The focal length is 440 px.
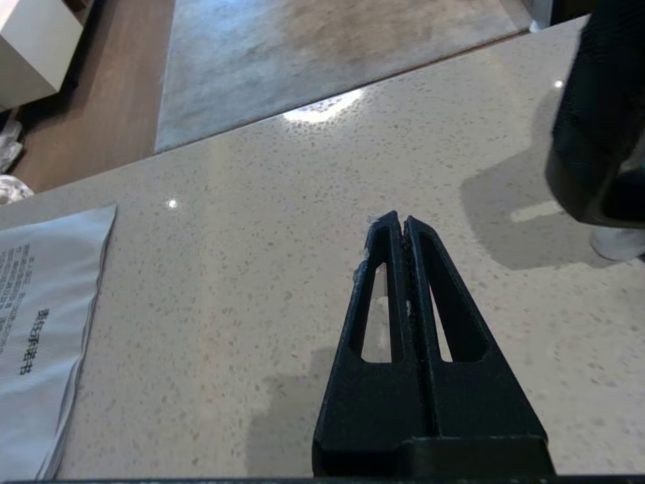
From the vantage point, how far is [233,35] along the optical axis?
7.285ft

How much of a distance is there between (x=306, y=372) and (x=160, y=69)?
7.785 feet

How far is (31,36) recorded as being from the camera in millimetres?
2157

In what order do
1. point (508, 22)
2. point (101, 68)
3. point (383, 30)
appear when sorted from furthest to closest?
point (101, 68) > point (383, 30) > point (508, 22)

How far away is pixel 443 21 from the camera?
5.768 ft

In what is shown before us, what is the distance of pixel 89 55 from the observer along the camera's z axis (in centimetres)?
258.3

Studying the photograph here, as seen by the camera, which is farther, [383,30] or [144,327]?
[383,30]

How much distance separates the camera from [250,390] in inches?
9.61

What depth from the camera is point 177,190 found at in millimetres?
354

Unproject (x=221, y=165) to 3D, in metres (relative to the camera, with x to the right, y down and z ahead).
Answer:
(-0.080, -0.061, 0.353)

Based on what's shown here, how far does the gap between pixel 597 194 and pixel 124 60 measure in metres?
2.737

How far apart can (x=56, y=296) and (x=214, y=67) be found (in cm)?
201.2

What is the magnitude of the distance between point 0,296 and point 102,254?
8.6cm

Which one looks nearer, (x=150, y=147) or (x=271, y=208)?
(x=271, y=208)

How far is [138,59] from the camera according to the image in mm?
2390

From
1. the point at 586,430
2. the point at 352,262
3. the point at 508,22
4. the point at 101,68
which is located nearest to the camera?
the point at 586,430

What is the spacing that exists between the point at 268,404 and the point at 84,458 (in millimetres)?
114

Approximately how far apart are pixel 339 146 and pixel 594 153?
0.209 metres

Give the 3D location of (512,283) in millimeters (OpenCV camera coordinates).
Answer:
(104, 22, 226)

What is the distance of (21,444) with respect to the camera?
267 millimetres

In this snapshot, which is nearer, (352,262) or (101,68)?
(352,262)

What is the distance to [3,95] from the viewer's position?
219.6 cm

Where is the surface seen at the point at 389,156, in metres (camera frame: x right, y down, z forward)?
(0.048, -0.061, 0.303)
